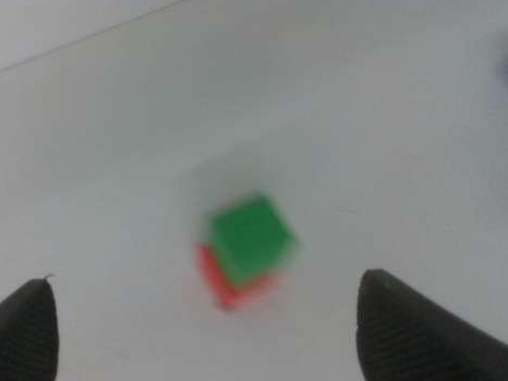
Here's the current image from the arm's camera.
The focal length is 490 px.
Is the green cube at column 252, row 239 sitting left or right of the fingertips?
right
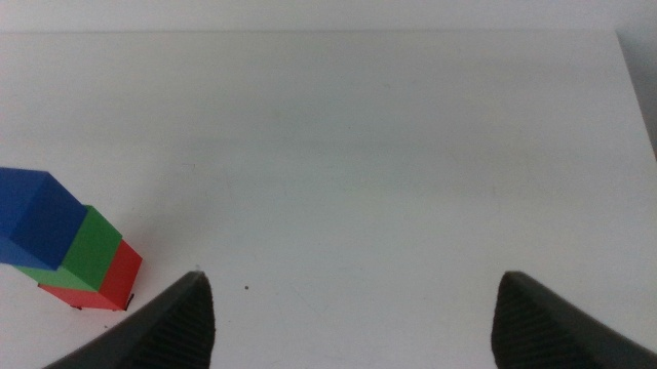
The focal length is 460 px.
Is the small matte blue cube at column 42, row 211 sitting left or right of the fingertips?
left
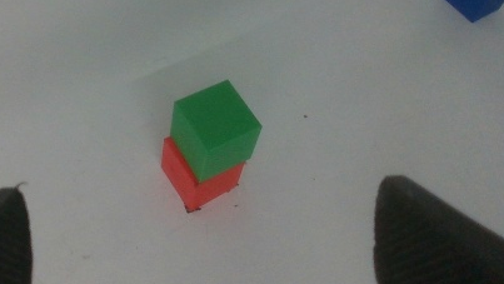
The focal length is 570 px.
Is the green cube at column 216, row 126 sitting left or right of the fingertips?
right
